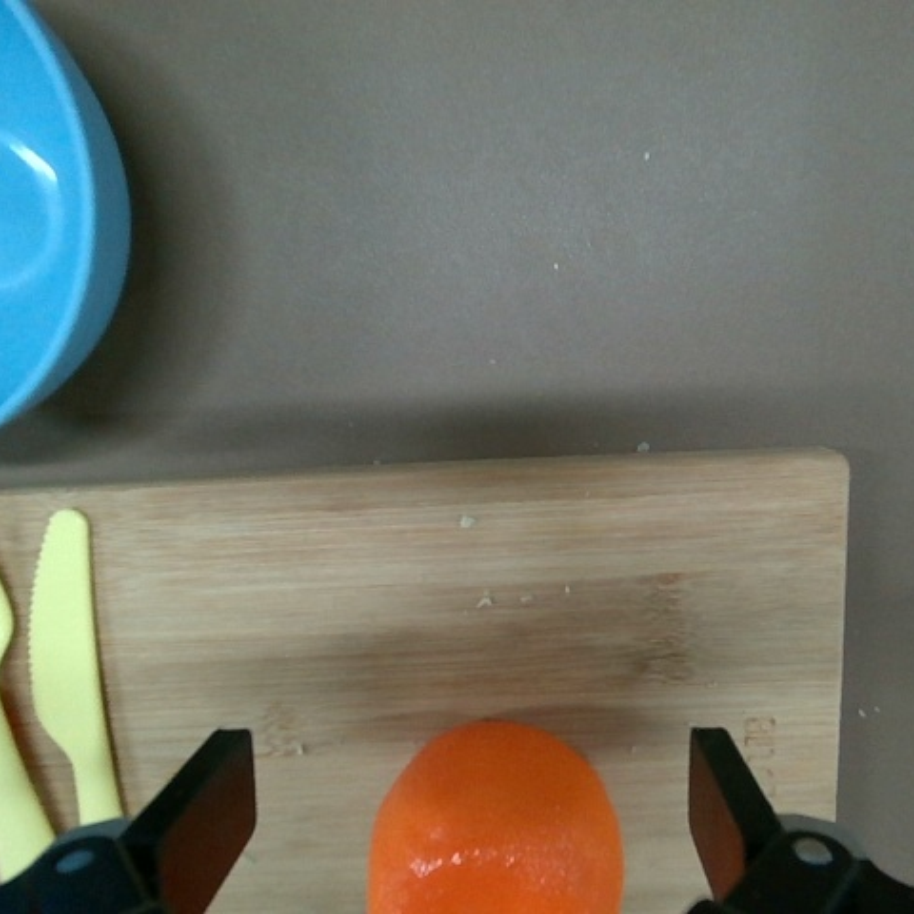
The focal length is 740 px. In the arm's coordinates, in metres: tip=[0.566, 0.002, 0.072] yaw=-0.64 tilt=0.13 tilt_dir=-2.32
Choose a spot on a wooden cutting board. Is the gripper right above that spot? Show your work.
Wooden cutting board: at (478, 593)
Where the gripper would land: (489, 621)
Gap right in the image ≈ -0.003 m
Gap up in the image ≈ 0.009 m
Image right, in the arm's axes = (cos(yaw), sin(yaw)) = (cos(-0.64), sin(-0.64)) = (0.802, -0.597)
Image up, in the arm's axes = (-sin(yaw), cos(yaw)) = (0.597, 0.802)
Move = gap right × image right + gap up × image up = -0.003 × (0.802, -0.597) + 0.009 × (0.597, 0.802) = (0.003, 0.009) m
Goal = tip + move = (0.566, 0.002) + (0.003, 0.009) = (0.569, 0.011) m
Length of the move = √(0.003² + 0.009²) = 0.009 m
Lined up (within 0.02 m)? 0.009 < 0.02, so yes
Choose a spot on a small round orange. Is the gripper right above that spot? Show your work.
Small round orange: at (497, 817)
Where the gripper would land: (489, 621)
Gap right in the image ≈ 0.004 m
Gap up in the image ≈ -0.033 m
Image right, in the arm's axes = (cos(yaw), sin(yaw)) = (cos(-0.64), sin(-0.64)) = (0.802, -0.597)
Image up, in the arm's axes = (-sin(yaw), cos(yaw)) = (0.597, 0.802)
Move = gap right × image right + gap up × image up = 0.004 × (0.802, -0.597) + (-0.033) × (0.597, 0.802) = (-0.016, -0.029) m
Goal = tip + move = (0.566, 0.002) + (-0.016, -0.029) = (0.550, -0.027) m
Length of the move = √((-0.016)² + (-0.029)²) = 0.033 m
Lined up (within 0.02 m)? 0.033 ≥ 0.02, so no
